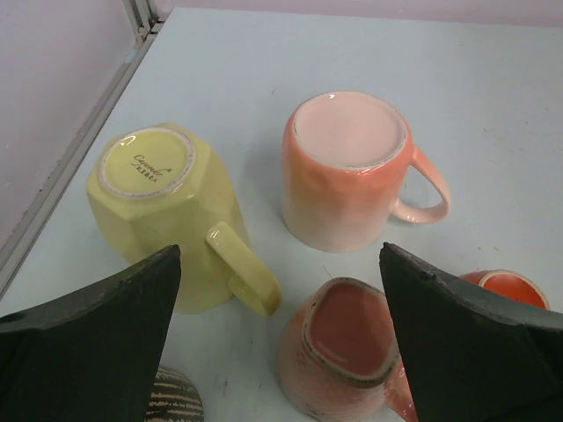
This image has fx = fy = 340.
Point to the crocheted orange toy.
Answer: No crocheted orange toy visible.
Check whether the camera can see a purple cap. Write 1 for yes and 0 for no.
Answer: 0
Please tell me the depth of the yellow mug at (154, 202) as seen from the camera. (Unit: millimetres) Roughly is fine. Write numbers in words.
Answer: One hundred fifty-six millimetres.
